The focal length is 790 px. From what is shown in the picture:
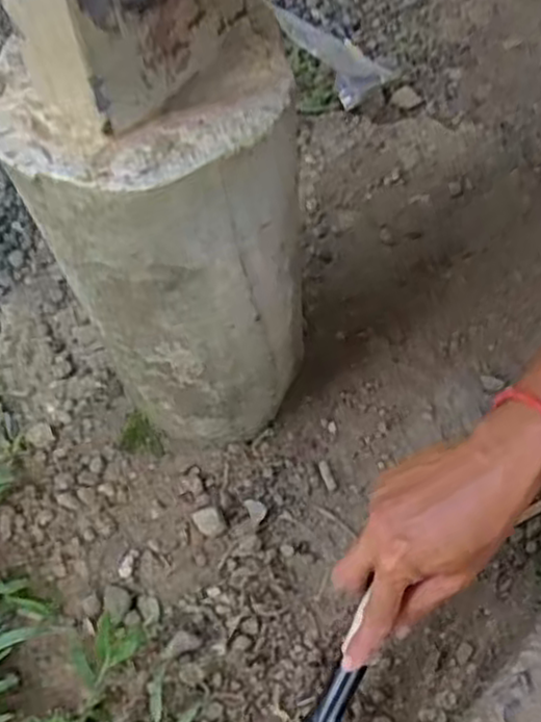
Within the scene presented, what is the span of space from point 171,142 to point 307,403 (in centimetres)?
31.7

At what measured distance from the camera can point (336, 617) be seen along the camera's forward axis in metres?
0.58

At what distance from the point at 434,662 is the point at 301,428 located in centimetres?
21.2

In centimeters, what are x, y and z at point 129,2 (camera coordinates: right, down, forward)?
(-5.6, -14.3, 33.5)

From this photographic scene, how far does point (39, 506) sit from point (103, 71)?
383mm

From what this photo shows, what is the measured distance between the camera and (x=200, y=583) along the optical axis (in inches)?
23.51

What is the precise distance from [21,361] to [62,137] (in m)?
0.36

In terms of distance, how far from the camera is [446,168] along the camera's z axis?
78.8 cm

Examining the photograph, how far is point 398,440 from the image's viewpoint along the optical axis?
0.65 m

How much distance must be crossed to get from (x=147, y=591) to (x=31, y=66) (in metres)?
0.38

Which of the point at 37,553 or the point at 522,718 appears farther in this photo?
the point at 37,553

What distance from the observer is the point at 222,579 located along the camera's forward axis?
59.7 cm

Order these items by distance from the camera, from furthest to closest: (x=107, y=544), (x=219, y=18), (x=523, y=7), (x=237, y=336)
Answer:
(x=523, y=7) → (x=107, y=544) → (x=237, y=336) → (x=219, y=18)

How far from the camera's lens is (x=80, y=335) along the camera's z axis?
71.1 cm

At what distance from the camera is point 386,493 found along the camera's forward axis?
1.463 feet

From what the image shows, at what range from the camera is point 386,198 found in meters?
0.78

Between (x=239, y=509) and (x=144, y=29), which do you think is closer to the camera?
(x=144, y=29)

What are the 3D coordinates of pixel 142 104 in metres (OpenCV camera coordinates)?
(-0.058, -0.117, 0.379)

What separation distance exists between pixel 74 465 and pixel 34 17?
1.247 ft

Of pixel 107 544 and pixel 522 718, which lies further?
pixel 107 544

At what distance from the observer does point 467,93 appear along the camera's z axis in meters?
0.84

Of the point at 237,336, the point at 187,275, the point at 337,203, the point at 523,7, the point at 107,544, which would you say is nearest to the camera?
the point at 187,275

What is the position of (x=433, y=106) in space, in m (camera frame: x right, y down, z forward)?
(0.170, -0.263, 0.835)
